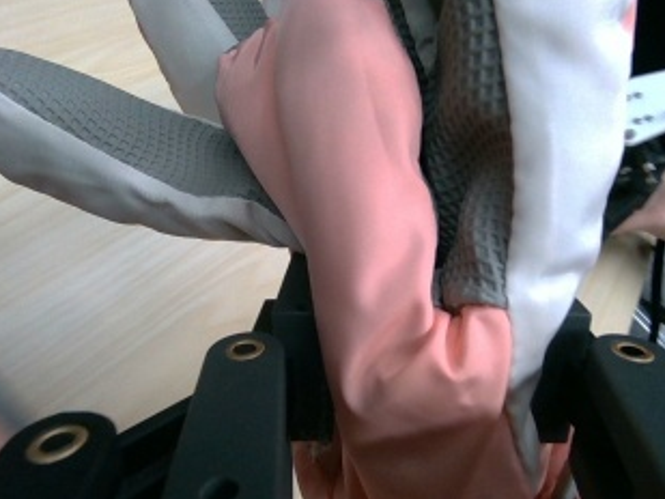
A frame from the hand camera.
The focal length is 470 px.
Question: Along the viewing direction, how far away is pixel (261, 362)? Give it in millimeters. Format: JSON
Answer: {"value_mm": 70}

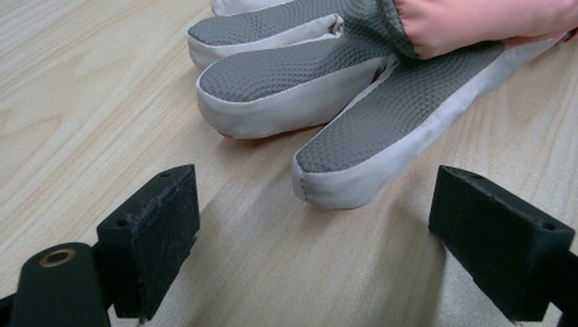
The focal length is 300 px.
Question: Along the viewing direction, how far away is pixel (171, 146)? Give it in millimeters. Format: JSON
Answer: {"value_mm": 117}

